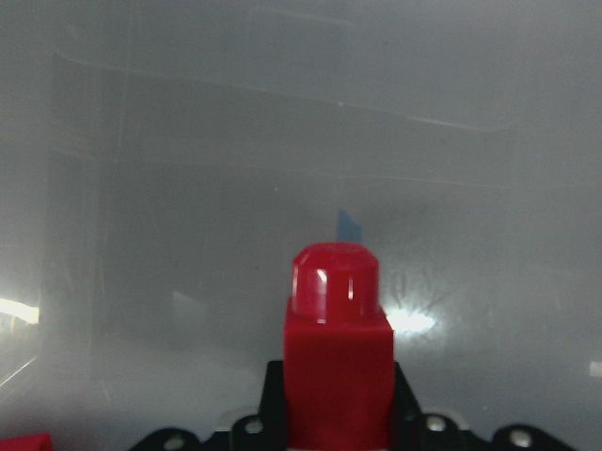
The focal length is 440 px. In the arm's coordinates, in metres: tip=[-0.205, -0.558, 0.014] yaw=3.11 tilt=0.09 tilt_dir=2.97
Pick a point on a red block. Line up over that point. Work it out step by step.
Red block: pixel (338, 349)
Spot straight below the gripper: (337, 383)
Offset right in the picture: about -0.004 m
Offset up in the picture: about 0.026 m
Picture right, in the arm's axes = (cos(yaw), sin(yaw)) = (cos(3.11), sin(3.11)) = (-1.000, 0.032)
Picture up, in the arm's axes = (-sin(yaw), cos(yaw)) = (-0.032, -1.000)
Move = offset right * picture right + offset up * picture up = -0.004 * (-1.000, 0.032) + 0.026 * (-0.032, -1.000) = (0.003, -0.026) m
Goal = tip + move = (-0.205, -0.558) + (0.003, -0.026) = (-0.202, -0.584) m
Distance to move = sqrt(0.003^2 + (-0.026)^2) = 0.026 m
Lined up before moving (within 0.02 m)? 0.026 >= 0.02, so no
